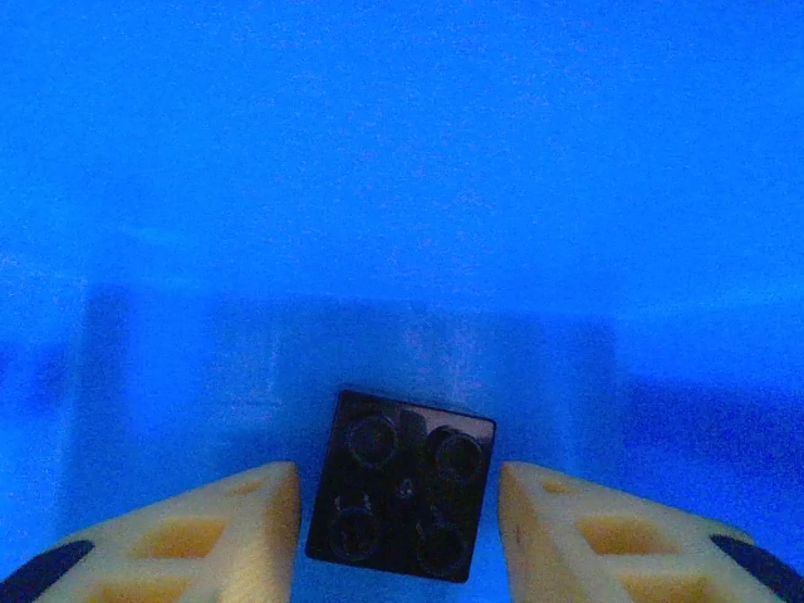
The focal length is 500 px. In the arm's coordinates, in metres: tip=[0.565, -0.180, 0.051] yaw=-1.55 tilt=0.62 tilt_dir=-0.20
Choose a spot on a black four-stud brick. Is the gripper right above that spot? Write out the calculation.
Black four-stud brick: at (402, 483)
Where the gripper would land: (395, 484)
Gap right in the image ≈ 0.001 m
Gap up in the image ≈ 0.000 m
Image right, in the arm's axes = (cos(yaw), sin(yaw)) = (cos(-1.55), sin(-1.55)) = (0.021, -1.000)
Image up, in the arm's axes = (-sin(yaw), cos(yaw)) = (1.000, 0.021)
Move = gap right * image right + gap up * image up = 0.001 * (0.021, -1.000) + 0.000 * (1.000, 0.021) = (0.000, -0.001) m
New position = tip + move = (0.565, -0.180) + (0.000, -0.001) = (0.565, -0.181) m
Length of the move = sqrt(0.000^2 + (-0.001)^2) = 0.001 m
Lined up (within 0.02 m)? 0.001 < 0.02, so yes
